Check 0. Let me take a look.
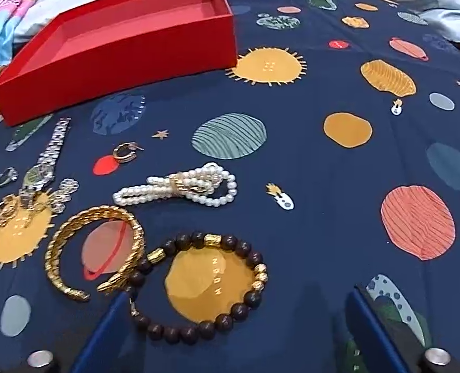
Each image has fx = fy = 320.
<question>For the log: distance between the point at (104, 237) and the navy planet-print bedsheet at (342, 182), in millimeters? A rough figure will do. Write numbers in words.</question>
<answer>One hundred forty millimetres.</answer>
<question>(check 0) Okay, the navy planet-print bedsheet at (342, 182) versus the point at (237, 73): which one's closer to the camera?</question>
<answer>The navy planet-print bedsheet at (342, 182).</answer>
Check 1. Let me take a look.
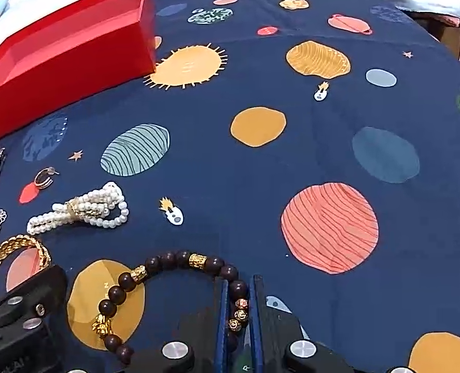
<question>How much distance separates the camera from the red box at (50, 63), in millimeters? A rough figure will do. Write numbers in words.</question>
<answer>Two hundred twenty-two millimetres.</answer>
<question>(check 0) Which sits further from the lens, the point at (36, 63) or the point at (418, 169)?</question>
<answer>The point at (36, 63).</answer>
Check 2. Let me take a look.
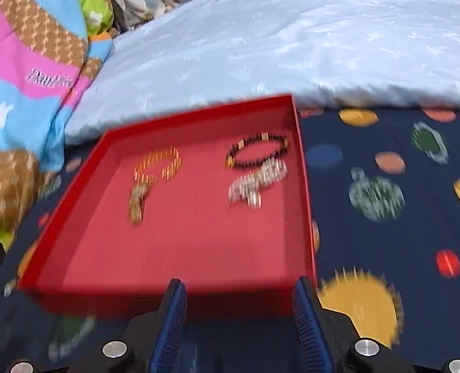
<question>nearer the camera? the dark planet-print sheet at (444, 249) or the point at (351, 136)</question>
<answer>The dark planet-print sheet at (444, 249).</answer>
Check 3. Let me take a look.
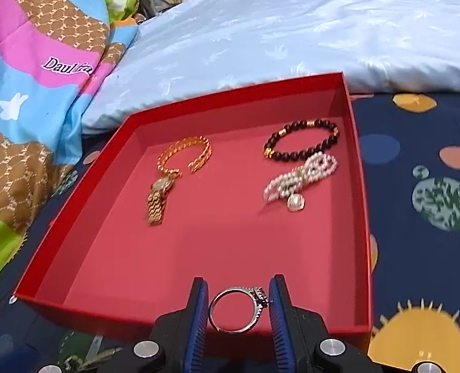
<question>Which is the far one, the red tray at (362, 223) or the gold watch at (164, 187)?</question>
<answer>The gold watch.</answer>
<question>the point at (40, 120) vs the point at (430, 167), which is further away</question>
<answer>The point at (40, 120).</answer>
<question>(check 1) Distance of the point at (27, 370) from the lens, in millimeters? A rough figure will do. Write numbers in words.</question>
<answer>Eighty millimetres.</answer>
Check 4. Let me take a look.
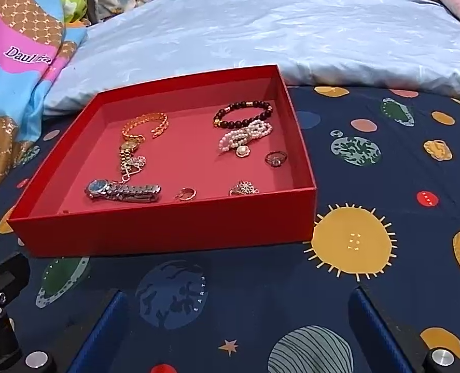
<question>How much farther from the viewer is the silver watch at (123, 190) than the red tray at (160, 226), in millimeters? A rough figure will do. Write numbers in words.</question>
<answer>Seventy-three millimetres.</answer>
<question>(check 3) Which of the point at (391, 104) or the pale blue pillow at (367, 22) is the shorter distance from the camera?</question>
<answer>The point at (391, 104).</answer>
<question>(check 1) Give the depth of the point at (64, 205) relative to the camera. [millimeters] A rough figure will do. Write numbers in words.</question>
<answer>One hundred sixty-four millimetres.</answer>
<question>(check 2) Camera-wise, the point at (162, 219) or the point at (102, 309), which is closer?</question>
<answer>The point at (102, 309).</answer>
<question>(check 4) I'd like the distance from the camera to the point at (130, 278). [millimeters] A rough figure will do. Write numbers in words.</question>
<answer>Two hundred twenty-one millimetres.</answer>
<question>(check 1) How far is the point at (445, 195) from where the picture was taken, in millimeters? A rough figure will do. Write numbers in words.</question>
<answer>One hundred forty-two millimetres.</answer>
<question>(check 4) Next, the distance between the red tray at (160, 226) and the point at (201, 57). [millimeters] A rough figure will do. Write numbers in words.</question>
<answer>Three hundred forty-one millimetres.</answer>
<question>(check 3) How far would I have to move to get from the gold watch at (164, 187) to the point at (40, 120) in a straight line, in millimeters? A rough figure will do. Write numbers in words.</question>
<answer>Two hundred eighty-one millimetres.</answer>
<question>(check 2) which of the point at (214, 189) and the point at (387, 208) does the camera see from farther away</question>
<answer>The point at (214, 189).</answer>
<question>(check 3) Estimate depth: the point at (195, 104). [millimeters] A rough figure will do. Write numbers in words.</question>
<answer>Three hundred thirty-two millimetres.</answer>
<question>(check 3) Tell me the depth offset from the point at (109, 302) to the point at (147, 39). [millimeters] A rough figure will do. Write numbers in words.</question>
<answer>Four hundred seventy-eight millimetres.</answer>
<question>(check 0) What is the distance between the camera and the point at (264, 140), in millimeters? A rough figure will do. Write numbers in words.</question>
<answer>Two hundred seven millimetres.</answer>
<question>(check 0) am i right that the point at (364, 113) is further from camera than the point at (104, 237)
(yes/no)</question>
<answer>Yes.</answer>
